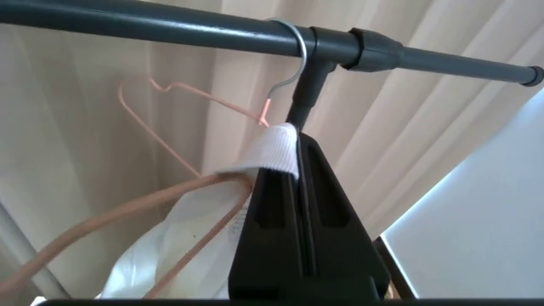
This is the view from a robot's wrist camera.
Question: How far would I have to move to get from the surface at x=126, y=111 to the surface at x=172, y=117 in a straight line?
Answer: I get 88 mm.

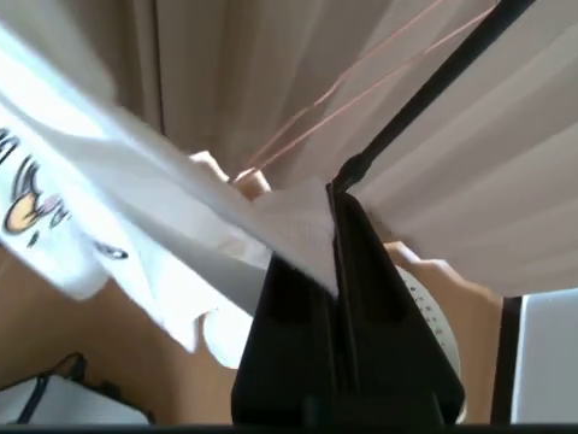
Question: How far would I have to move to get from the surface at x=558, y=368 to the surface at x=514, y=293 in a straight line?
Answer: I get 329 mm.

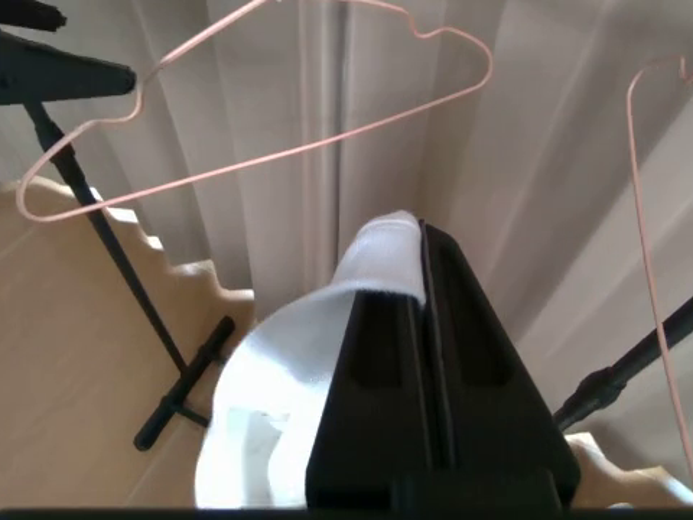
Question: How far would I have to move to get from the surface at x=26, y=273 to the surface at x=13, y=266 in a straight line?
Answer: I get 55 mm.

